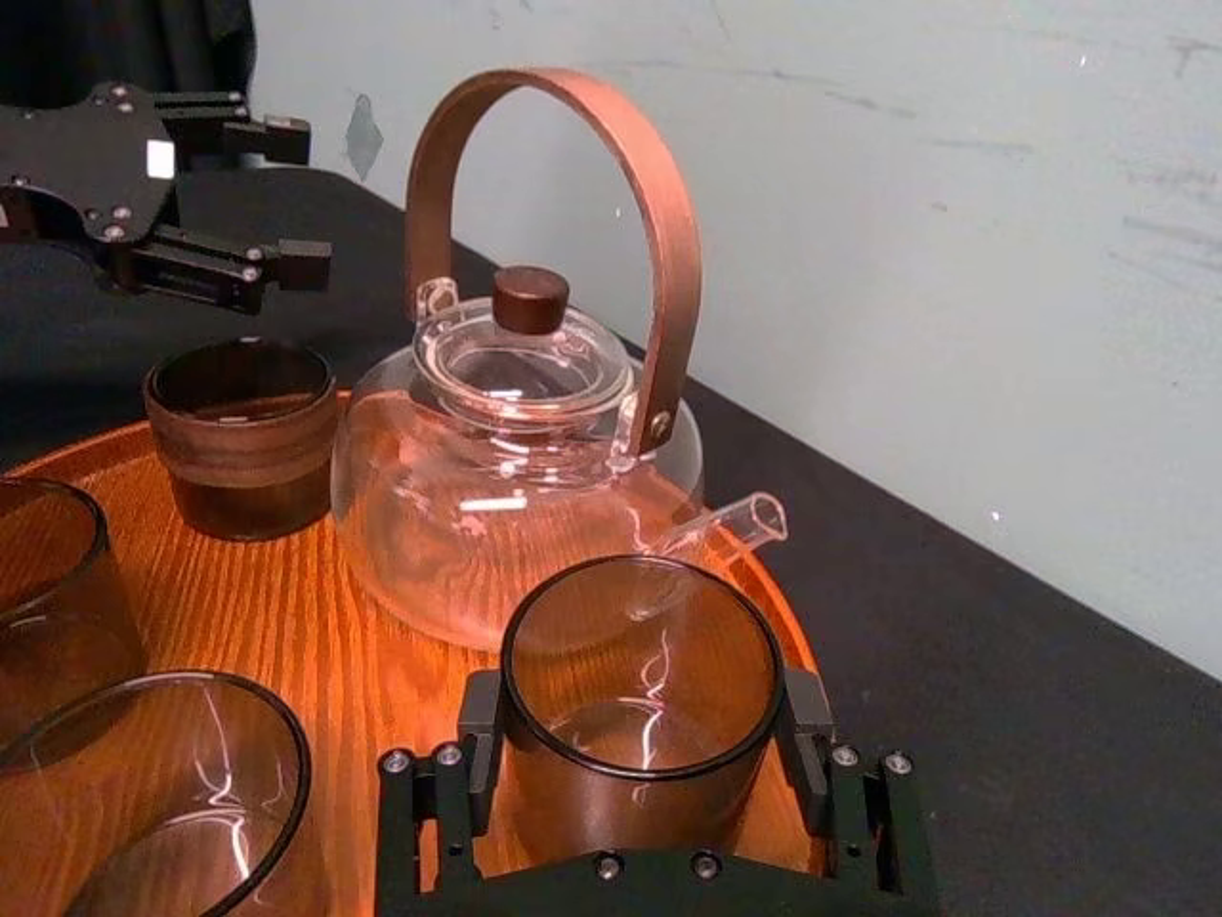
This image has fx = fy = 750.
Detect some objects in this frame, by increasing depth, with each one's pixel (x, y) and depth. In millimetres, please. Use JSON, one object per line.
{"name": "glass teapot", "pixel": [514, 442], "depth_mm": 250}
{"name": "round wooden tray", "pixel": [289, 616], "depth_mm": 282}

